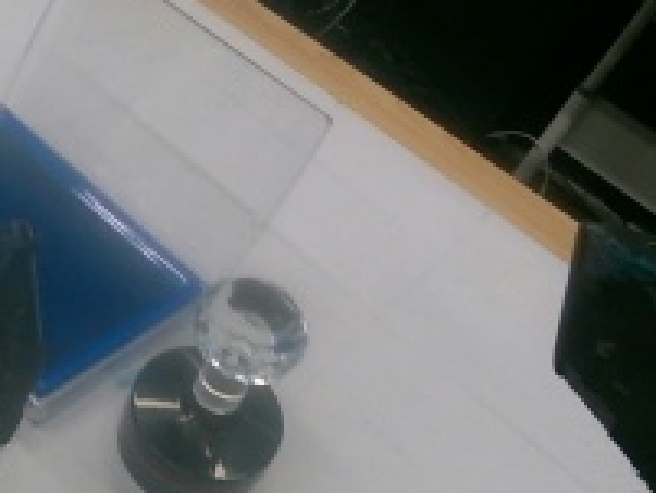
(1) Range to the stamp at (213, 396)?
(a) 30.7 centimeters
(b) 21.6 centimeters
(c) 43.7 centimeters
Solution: b
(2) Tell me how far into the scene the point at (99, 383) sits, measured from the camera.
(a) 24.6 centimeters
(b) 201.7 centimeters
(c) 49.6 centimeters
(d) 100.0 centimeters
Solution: a
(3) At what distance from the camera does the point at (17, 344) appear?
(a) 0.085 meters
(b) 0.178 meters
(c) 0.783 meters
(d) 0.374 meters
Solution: a
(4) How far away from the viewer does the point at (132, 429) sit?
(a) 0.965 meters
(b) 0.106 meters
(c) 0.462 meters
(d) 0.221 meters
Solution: d
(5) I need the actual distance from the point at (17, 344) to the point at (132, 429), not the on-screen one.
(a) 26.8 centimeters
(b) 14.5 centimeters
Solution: b
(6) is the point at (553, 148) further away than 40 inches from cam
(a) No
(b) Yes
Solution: b
